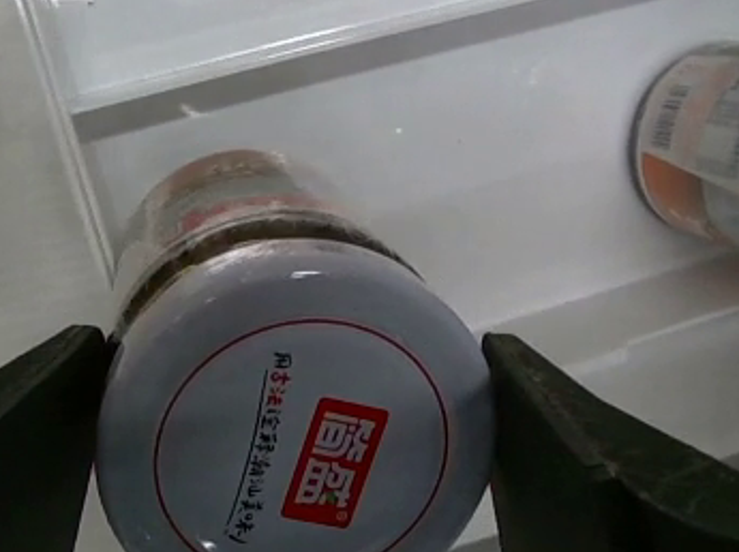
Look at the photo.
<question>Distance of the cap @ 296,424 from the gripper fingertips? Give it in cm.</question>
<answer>2.8 centimeters.</answer>
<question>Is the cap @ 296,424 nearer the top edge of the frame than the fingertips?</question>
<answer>No.</answer>
